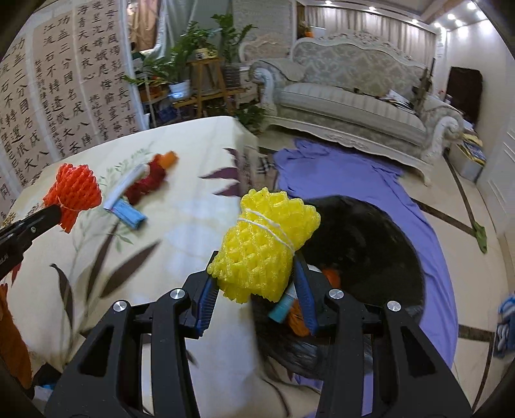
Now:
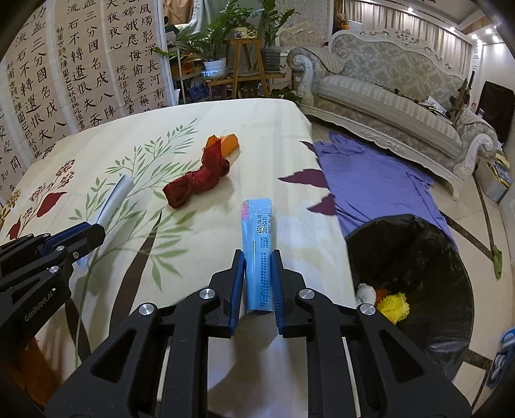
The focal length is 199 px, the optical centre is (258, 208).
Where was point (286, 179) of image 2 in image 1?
[205, 176]
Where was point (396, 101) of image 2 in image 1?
[355, 100]
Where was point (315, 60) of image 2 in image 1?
[275, 72]
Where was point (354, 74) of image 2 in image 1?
[315, 79]
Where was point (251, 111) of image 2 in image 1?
[195, 130]
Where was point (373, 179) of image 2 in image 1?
[338, 177]
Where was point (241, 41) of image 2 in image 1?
[202, 62]
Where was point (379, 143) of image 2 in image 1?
[344, 143]
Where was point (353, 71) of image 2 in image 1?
[314, 77]
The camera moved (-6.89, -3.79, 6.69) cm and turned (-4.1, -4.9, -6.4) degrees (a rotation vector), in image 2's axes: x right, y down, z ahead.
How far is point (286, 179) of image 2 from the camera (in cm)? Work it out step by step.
Same point in image 1: (205, 176)
Lens distortion: small
With the camera's turn undone = (205, 176) rotated by (4.1, 4.9, 6.4) degrees = (227, 157)
Parallax in x = 227 − 286 = -59 px
Pixels from centre = 227 − 258 = -31 px
Depth = (focal length × move right − pixels from centre × move ahead) / parallax = (199 × (-6.89) − (-31) × 6.69) / (-59) = (-1371.11 − (-207.39)) / (-59) = -1163.72 / (-59) = 19.7 cm
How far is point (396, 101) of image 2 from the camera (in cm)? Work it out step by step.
Same point in image 1: (355, 100)
Lens distortion: too large to triangulate
Depth ≈ 102.3 cm
